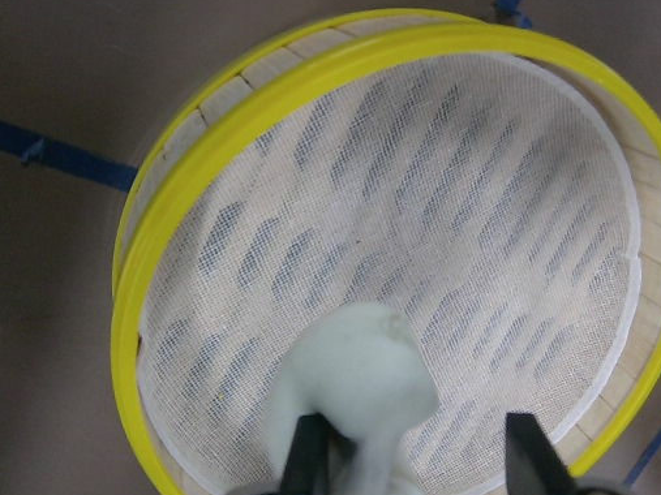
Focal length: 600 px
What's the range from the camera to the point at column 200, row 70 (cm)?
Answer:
21.6 cm
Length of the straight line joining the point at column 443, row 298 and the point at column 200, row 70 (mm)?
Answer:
129 mm
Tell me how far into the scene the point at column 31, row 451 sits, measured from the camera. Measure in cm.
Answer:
26.2 cm
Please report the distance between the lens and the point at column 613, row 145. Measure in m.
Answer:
0.229 m
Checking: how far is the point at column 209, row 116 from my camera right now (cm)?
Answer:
19.0 cm
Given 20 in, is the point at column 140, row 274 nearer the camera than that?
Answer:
Yes
